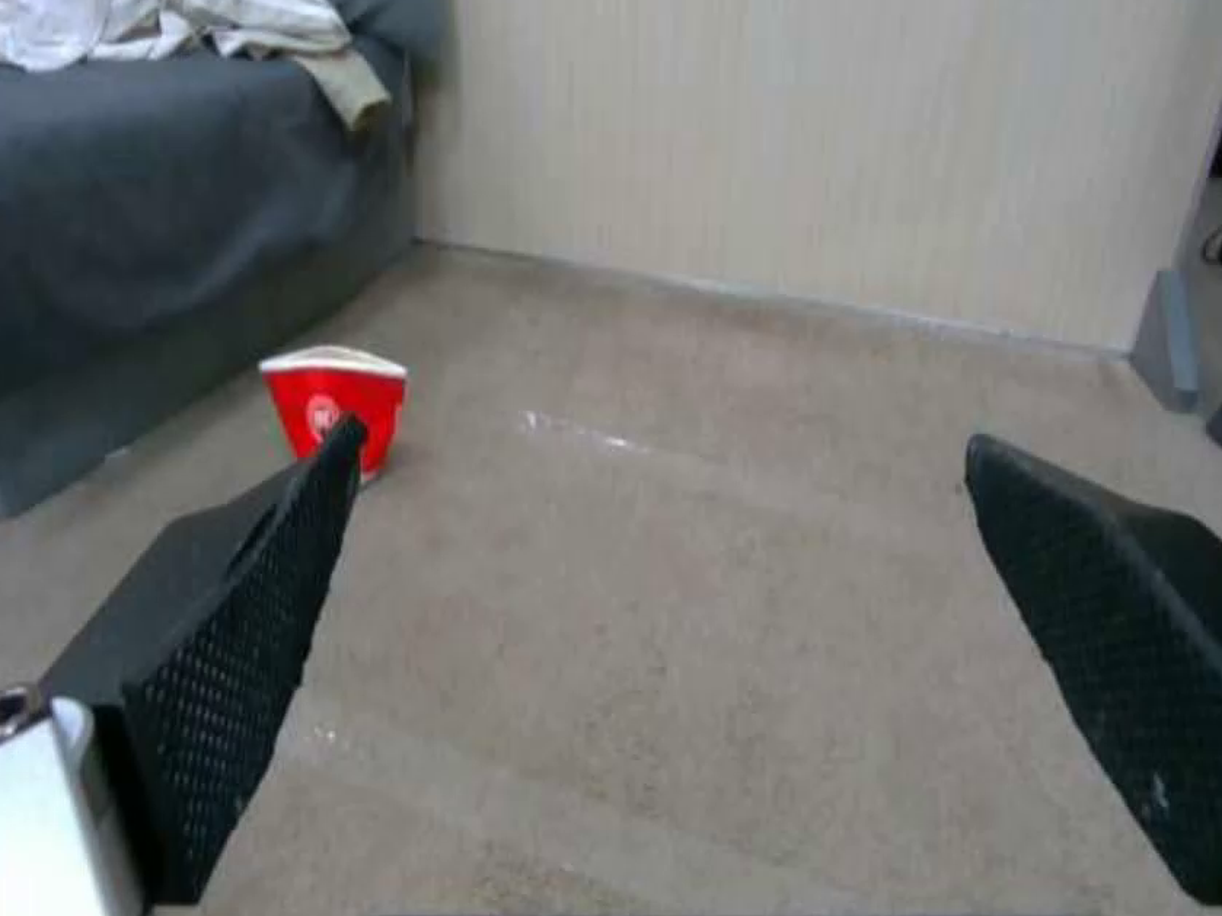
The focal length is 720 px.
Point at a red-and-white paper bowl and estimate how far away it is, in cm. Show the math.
Pixel: (322, 383)
Edge pixels: (268, 385), (397, 423)
Size in pixels = sqrt((397 - 268)^2 + (423 - 385)^2) = 134 px
Real size: about 13.3 cm
Distance = focal length * real size / size in pixels = 720 * 13.3 / 134 = 71.5 cm
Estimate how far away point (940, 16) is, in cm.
95.7
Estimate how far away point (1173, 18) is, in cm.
88.8
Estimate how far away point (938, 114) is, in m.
1.000
